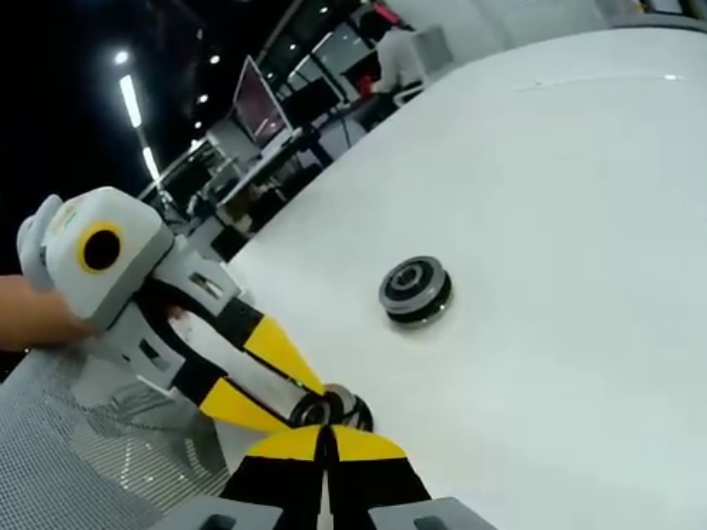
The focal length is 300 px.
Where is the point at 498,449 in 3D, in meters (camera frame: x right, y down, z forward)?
(0.060, 0.073, 0.095)

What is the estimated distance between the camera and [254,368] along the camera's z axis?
24.1 cm

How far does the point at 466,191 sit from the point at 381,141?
0.375 m

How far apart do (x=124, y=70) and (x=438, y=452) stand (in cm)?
320.9

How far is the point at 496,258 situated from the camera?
0.175 meters

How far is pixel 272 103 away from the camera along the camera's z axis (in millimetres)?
642

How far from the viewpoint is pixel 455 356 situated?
0.468 ft

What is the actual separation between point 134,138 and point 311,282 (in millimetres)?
3991

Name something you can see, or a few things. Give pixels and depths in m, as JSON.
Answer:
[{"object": "wheel", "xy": [332, 413], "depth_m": 0.131}]

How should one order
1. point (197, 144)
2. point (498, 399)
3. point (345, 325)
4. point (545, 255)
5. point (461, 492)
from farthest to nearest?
point (197, 144)
point (345, 325)
point (545, 255)
point (498, 399)
point (461, 492)

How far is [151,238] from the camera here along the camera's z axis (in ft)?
0.444

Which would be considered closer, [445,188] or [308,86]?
[445,188]

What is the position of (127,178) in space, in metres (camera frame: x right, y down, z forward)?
(-3.163, -1.276, 3.286)

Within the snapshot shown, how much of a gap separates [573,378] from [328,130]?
6.933 ft

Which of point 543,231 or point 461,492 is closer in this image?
point 461,492

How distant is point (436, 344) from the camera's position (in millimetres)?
156

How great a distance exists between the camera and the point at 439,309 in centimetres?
16.4

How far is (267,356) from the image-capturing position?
140 millimetres
